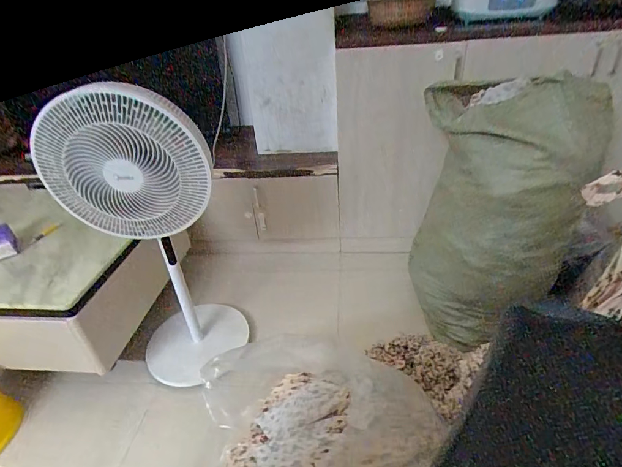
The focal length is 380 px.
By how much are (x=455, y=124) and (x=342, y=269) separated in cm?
82.4

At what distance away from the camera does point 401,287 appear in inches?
58.92

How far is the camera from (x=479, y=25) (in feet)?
3.66

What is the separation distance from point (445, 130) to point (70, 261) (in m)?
1.25

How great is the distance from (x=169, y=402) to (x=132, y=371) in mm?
174

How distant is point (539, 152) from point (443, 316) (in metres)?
0.62

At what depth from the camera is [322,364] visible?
2.571 feet

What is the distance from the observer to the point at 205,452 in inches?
41.42

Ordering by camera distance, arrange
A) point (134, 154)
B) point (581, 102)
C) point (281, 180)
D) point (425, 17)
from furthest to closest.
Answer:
point (281, 180)
point (425, 17)
point (581, 102)
point (134, 154)

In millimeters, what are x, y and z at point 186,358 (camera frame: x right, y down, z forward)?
(-446, 446, 1344)

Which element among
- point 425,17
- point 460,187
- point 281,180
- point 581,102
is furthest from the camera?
point 281,180

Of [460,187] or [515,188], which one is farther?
[460,187]

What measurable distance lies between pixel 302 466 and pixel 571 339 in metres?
0.48

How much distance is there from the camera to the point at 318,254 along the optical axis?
1.71 meters

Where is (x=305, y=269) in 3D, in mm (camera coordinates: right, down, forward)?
(-24, 168, 1726)

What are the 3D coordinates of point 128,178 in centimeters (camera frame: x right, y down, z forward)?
(-39.1, -11.8, 80.5)

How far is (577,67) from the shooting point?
1.08m

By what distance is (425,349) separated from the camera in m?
1.10

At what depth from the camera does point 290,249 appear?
169.5 centimetres

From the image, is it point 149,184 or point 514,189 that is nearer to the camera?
point 149,184

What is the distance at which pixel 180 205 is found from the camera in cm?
88.0

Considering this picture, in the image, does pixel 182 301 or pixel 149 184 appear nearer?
pixel 149 184

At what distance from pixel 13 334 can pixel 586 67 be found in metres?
1.76
